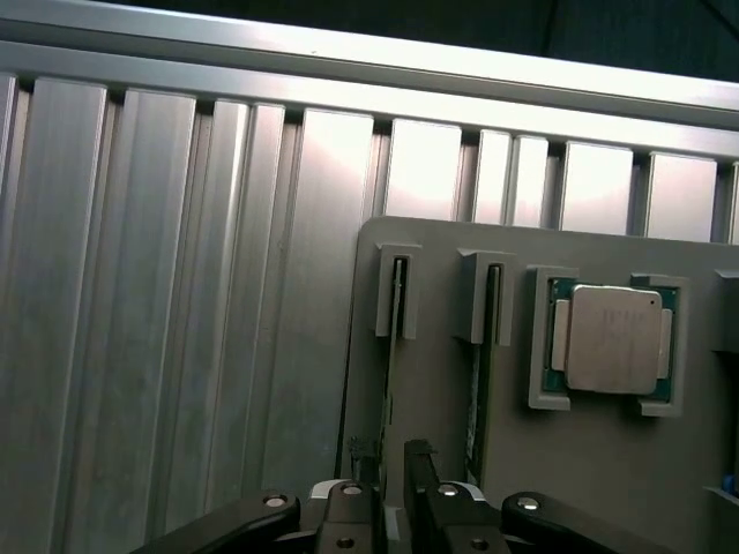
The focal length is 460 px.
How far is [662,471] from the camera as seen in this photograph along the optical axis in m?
0.20

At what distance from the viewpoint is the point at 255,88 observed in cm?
20.0

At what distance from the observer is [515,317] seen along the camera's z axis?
193 mm

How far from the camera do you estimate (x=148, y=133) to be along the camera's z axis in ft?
0.65

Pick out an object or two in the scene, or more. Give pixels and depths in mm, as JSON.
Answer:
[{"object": "processor", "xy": [612, 338], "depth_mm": 182}, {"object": "grey holder", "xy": [601, 461], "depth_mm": 194}, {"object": "ram", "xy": [390, 398], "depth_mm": 175}]

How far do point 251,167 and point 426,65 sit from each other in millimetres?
91

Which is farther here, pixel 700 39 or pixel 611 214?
pixel 700 39

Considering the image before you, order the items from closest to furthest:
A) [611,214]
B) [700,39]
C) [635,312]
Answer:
[635,312] < [611,214] < [700,39]

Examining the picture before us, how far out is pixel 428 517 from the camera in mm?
100

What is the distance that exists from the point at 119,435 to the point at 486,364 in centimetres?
15.8

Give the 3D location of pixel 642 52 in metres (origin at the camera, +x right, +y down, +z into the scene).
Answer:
(0.670, -0.562, 1.098)

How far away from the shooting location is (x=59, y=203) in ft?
0.64

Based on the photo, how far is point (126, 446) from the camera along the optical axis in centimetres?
19.4

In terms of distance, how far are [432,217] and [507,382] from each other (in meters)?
0.08

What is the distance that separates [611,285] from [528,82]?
0.322ft

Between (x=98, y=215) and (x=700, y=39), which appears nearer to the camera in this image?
(x=98, y=215)

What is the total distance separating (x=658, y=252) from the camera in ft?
0.65

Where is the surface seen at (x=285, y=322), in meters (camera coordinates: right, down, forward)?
(-0.036, 0.017, 0.197)
